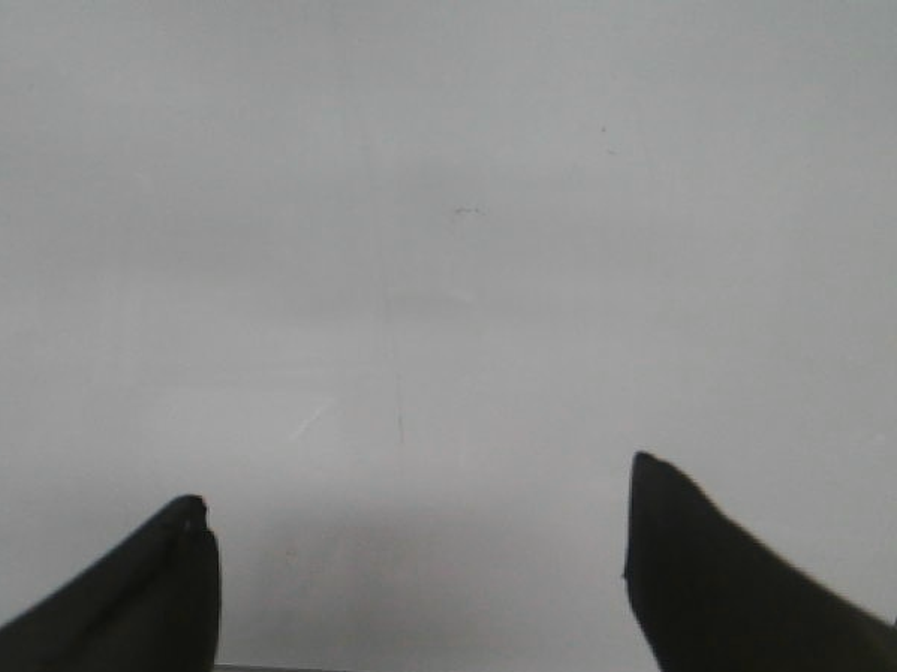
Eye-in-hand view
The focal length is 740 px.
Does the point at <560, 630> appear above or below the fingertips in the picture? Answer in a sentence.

In the picture, the point at <560, 630> is below the fingertips.

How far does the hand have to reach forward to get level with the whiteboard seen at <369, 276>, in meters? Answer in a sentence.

Along where the gripper points, the separation between its tips and the whiteboard seen at <369, 276> is 0.170 m.

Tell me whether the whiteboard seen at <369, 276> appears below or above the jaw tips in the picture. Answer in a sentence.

The whiteboard seen at <369, 276> appears above the jaw tips in the picture.

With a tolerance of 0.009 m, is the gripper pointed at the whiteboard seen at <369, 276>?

No.

